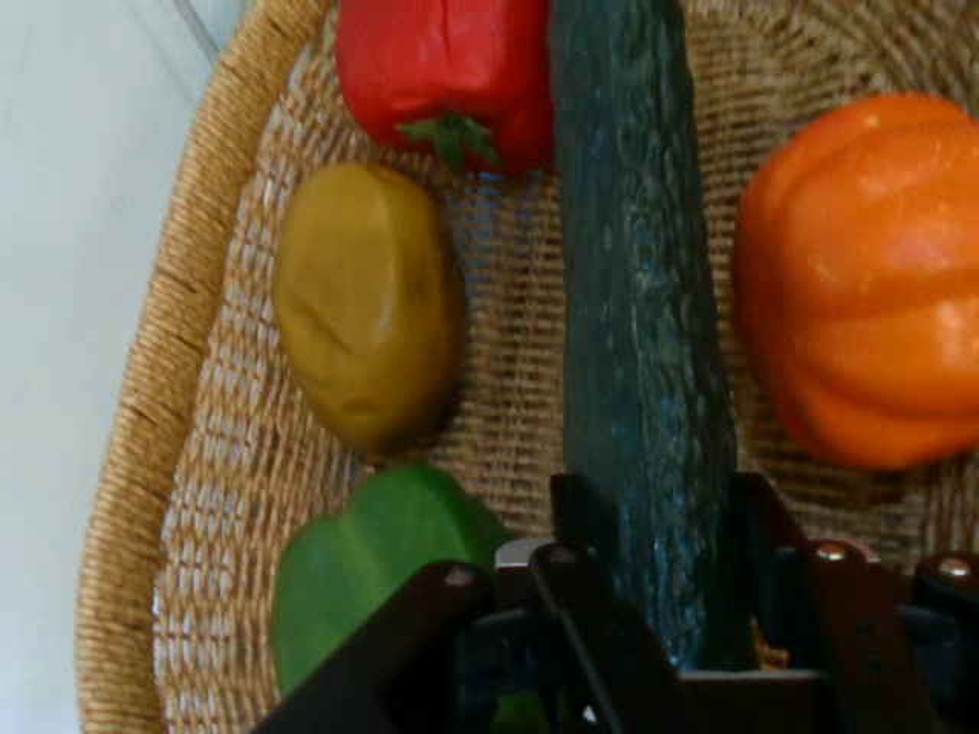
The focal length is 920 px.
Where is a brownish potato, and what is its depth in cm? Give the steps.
Location: (369, 298)
Endpoints: (333, 165), (406, 446)
Size in the image = √((406 - 333)² + (446 - 165)²) = 290 px
Physical size ≈ 8.9 cm
Distance = focal length · physical size / size in the image = 920 · 8.9 / 290 = 28.2 cm
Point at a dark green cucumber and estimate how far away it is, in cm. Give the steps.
Location: (635, 306)
Endpoints: (567, 339), (716, 328)
Size in the image = √((716 - 567)² + (339 - 328)²) = 149 px
Physical size ≈ 3.1 cm
Distance = focal length · physical size / size in the image = 920 · 3.1 / 149 = 19.1 cm
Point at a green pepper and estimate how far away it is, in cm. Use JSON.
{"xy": [375, 574], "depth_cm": 23.2}
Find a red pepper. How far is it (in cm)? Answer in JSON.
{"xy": [445, 69], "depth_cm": 26.8}
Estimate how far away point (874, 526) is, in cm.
23.9
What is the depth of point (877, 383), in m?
0.19
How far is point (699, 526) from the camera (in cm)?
16.4
